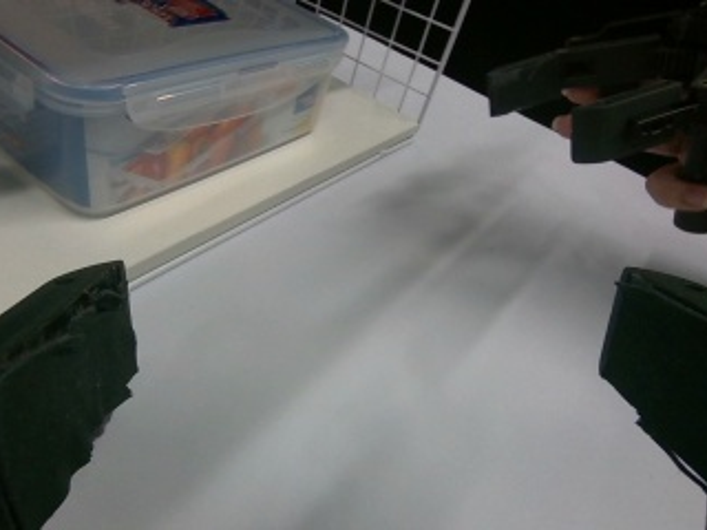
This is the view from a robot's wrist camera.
Input: Work out how far the box at (131,89) is from the camera's viewpoint. I need it in m. Reply in plain English.
Output: The depth is 0.183 m.
Input: Is the spot at (423,120) nearer than 0.2 m to the camera or not?
Output: no
Input: how far apart the box at (131,89) and the spot at (482,235)
I need it in m. Reply in plain English.
Output: Roughly 0.234 m.
Input: Estimate how far the spot at (301,261) lies from the spot at (423,120) in the physical scene. I need it in m. Reply in plain English.
Output: The distance is about 0.247 m.
Input: Find the distance between the spot at (447,356) and the camera. I need it in m. Reply in plain English.
Output: About 0.239 m from the camera.
